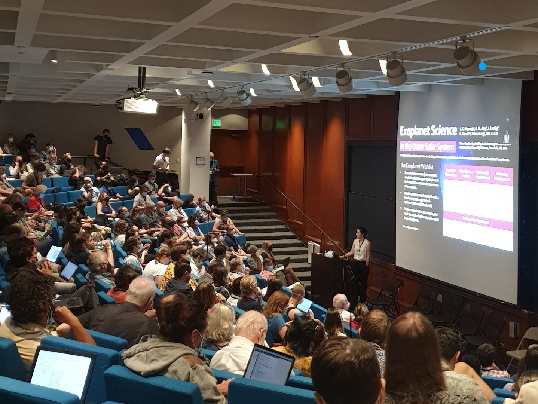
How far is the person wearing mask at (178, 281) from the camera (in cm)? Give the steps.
Edges: (187, 260), (187, 296)
True span ≈ 32.8 cm
Span in pixels = 296 − 260 = 36 px
Focal length ≈ 560 px
Depth = focal length × true span ÷ span in pixels = 560 × 32.8 ÷ 36 = 510.2 cm
